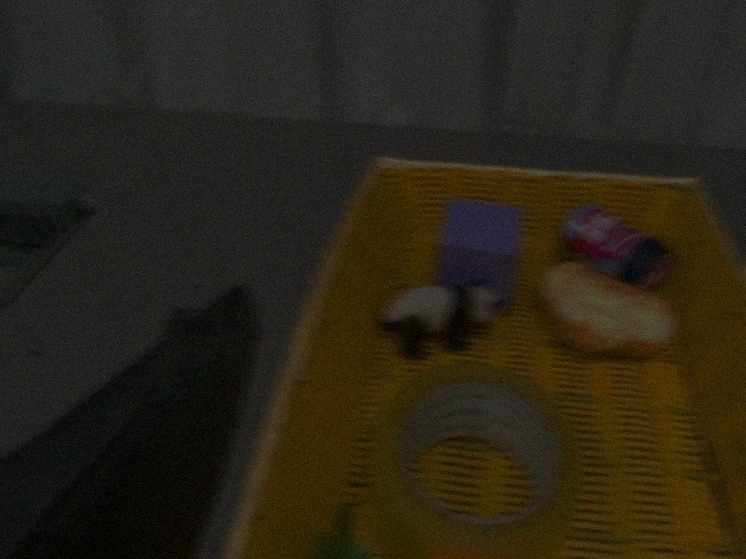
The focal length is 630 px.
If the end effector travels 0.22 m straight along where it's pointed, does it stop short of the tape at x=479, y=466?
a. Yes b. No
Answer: b. No
